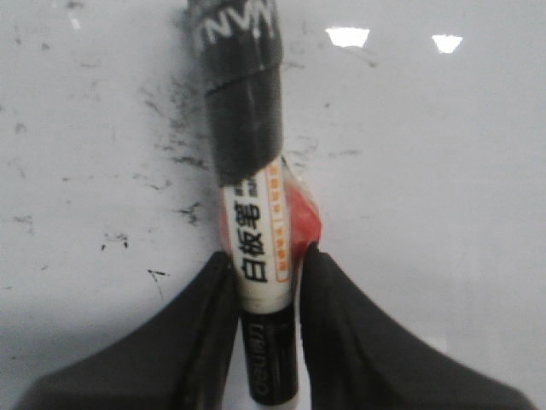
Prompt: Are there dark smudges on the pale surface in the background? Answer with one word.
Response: Yes

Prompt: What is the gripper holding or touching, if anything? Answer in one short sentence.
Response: The gripper is holding a whiteboard marker between its dark fingers.

Prompt: the marker at (255, 223) vs the surface at (165, 297), which is further away
Response: surface at (165, 297)

Prompt: Give the 3D distance separating the surface at (192, 63) and the marker at (255, 223). Use metres. Digits only.
Response: 0.048

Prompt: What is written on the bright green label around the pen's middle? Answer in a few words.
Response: The label is white, not green.

